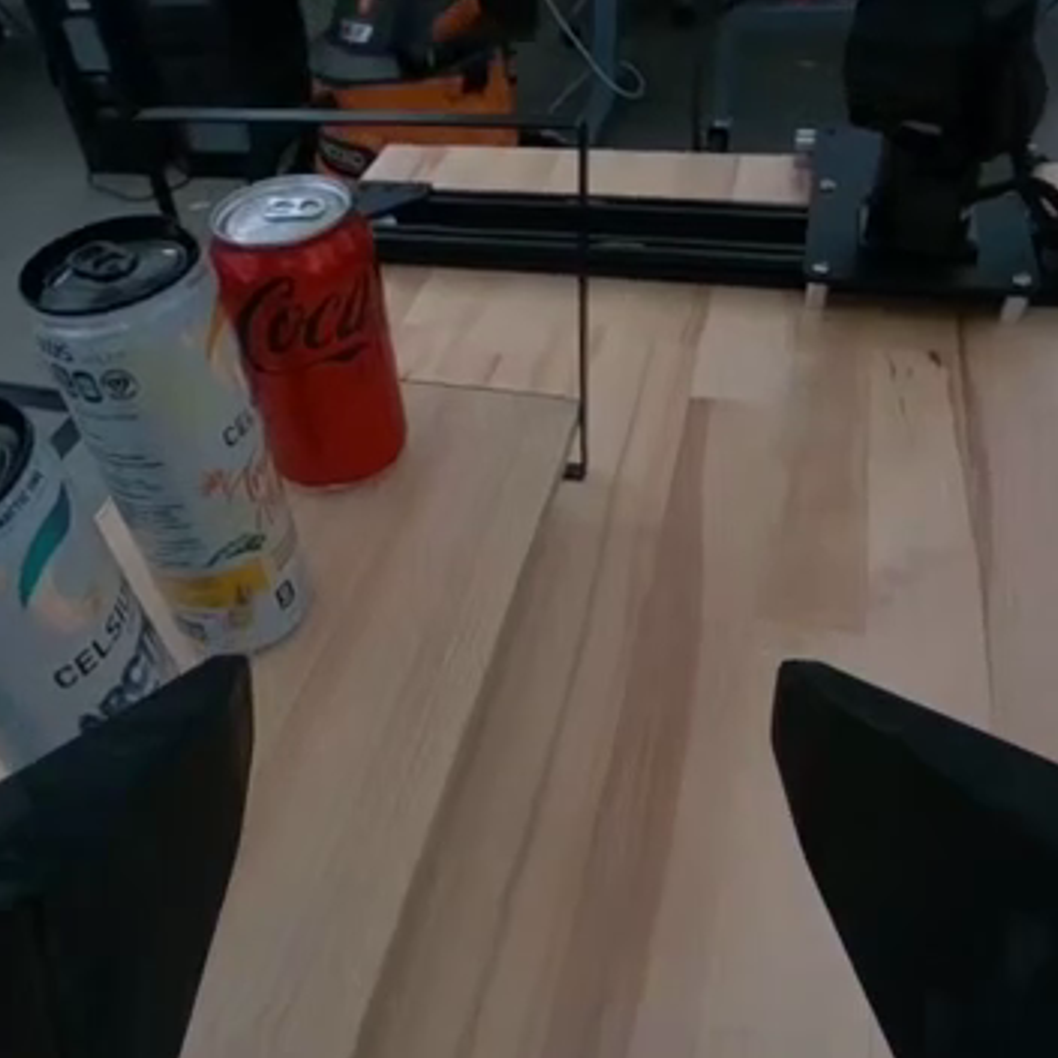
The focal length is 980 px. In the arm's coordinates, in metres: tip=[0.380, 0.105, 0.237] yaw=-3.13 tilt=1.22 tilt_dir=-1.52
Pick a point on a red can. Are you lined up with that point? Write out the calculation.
Red can: at (311, 329)
Where the gripper would land, going straight down: below the picture
Error right in the picture ≈ -0.074 m
Error up in the picture ≈ 0.268 m
Picture right, in the arm's axes = (cos(yaw), sin(yaw)) = (cos(-3.13), sin(-3.13)) = (-1.000, -0.012)
Picture up, in the arm's axes = (-sin(yaw), cos(yaw)) = (0.012, -1.000)
Move = error right × picture right + error up × picture up = -0.074 × (-1.000, -0.012) + 0.268 × (0.012, -1.000) = (0.077, -0.267) m
Goal = tip + move = (0.380, 0.105) + (0.077, -0.267) = (0.457, -0.162) m
Distance to move = √(0.077² + (-0.267)²) = 0.278 m
Lined up (within 0.02 m)? 0.278 ≥ 0.02, so no
